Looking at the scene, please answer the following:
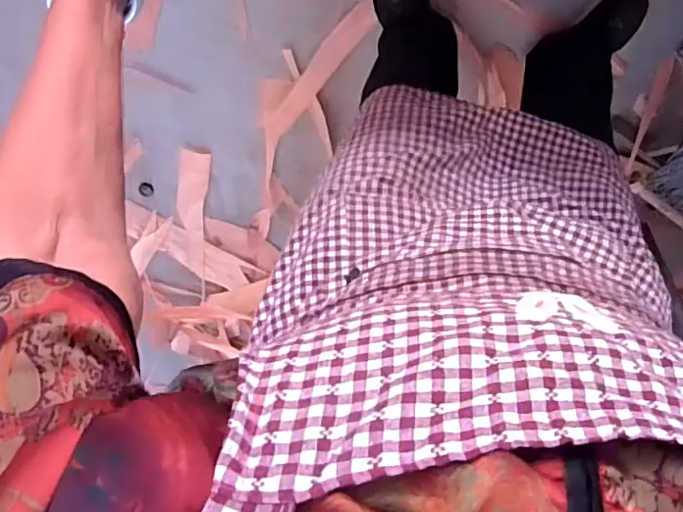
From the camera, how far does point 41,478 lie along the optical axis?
149 mm

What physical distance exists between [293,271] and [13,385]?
1.101 ft

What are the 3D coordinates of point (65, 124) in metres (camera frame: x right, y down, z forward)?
(-0.152, -0.068, 0.302)

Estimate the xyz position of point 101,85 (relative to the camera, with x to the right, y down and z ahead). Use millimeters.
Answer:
(-146, -99, 335)

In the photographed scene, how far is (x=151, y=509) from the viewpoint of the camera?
6.57 inches

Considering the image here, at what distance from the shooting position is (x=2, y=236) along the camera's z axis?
0.869 feet

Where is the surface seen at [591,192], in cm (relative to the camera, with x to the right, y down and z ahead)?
(25.7, -6.2, 58.7)

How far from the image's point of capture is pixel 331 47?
109.5 cm

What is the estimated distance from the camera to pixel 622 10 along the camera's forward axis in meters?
0.915

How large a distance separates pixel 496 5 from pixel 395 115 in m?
0.539

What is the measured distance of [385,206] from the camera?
0.541 m

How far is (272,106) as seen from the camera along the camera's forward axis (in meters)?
1.181

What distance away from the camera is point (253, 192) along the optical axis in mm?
1319

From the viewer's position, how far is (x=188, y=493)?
17.9 centimetres
